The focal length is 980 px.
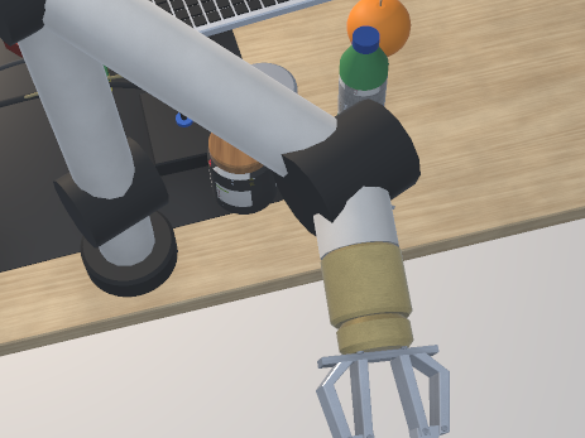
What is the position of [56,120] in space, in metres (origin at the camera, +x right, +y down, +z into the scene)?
(-0.210, -0.088, 0.868)

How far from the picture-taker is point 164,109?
3.906 ft

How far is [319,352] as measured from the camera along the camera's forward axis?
1.855m

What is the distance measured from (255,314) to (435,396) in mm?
1176

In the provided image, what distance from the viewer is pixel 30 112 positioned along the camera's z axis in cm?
122.4

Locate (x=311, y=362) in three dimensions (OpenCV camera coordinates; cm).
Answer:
(3.5, 27.0, 184.4)

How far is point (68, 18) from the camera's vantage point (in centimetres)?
74.2

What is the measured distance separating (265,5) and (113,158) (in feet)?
1.487

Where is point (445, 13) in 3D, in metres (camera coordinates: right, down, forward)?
(0.201, -0.271, 1.301)

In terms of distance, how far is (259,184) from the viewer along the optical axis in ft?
3.580

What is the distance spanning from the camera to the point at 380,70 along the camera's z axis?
1.109m

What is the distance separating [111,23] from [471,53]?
25.27 inches

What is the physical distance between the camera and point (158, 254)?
42.30 inches

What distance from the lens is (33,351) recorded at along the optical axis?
1.863 metres

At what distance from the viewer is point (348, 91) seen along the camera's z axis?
113.4 cm
